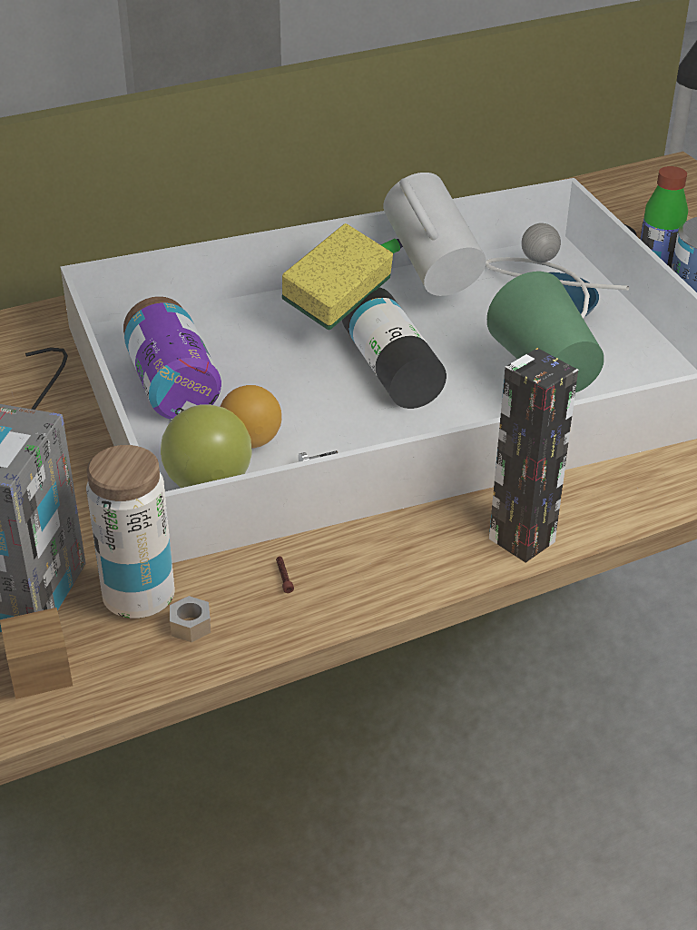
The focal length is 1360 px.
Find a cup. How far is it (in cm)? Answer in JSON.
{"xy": [544, 324], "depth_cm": 126.0}
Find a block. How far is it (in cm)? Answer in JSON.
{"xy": [36, 653], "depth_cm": 103.7}
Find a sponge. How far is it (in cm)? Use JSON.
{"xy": [337, 276], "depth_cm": 137.3}
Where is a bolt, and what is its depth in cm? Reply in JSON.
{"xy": [287, 583], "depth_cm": 114.8}
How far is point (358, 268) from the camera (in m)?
1.381
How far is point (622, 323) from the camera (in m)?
1.476
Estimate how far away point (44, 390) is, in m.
1.372
